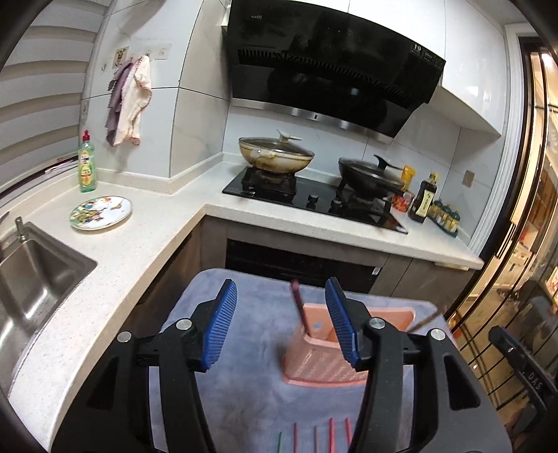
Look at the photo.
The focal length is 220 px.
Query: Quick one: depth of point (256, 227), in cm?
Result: 69.1 centimeters.
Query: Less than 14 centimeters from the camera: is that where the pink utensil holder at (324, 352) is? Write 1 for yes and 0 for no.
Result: 0
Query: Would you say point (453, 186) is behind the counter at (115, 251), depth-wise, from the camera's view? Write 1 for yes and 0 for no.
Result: 1
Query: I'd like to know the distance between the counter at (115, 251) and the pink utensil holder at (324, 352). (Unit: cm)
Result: 44.1 centimeters.
